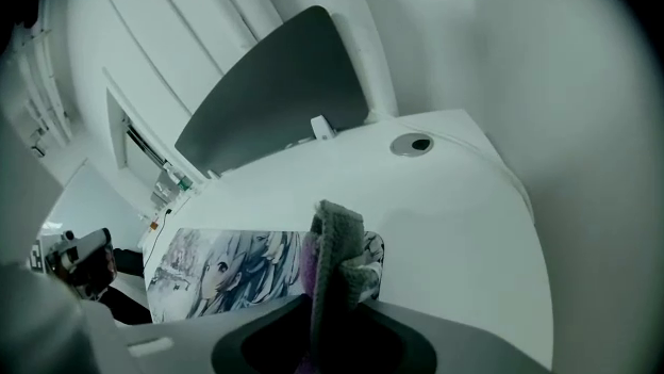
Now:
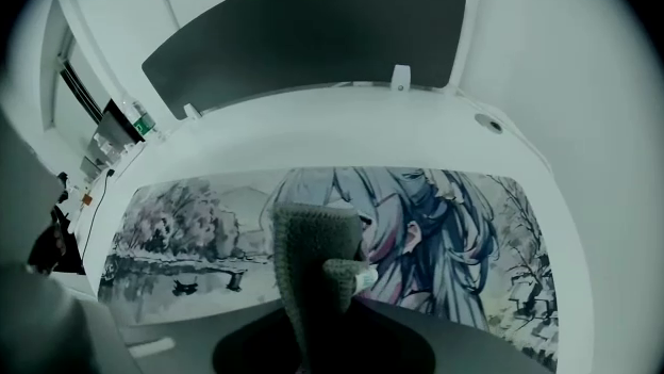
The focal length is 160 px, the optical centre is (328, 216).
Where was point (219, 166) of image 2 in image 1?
[210, 221]
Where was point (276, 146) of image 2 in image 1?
[231, 210]
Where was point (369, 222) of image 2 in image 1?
[231, 265]
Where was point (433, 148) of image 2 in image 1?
[298, 206]
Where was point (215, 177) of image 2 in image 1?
[207, 228]
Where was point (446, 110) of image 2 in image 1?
[357, 147]
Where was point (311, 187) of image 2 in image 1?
[226, 240]
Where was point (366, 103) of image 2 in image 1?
[290, 164]
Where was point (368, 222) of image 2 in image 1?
[230, 265]
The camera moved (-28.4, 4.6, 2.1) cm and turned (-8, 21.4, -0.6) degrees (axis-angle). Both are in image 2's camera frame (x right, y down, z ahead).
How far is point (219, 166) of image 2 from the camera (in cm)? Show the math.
Same point in image 1: (210, 221)
Lens distortion: too large to triangulate
Estimated depth ≈ 22.9 cm
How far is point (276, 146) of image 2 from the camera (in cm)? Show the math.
Same point in image 1: (231, 210)
Lens distortion: too large to triangulate
Estimated depth ≈ 23.0 cm
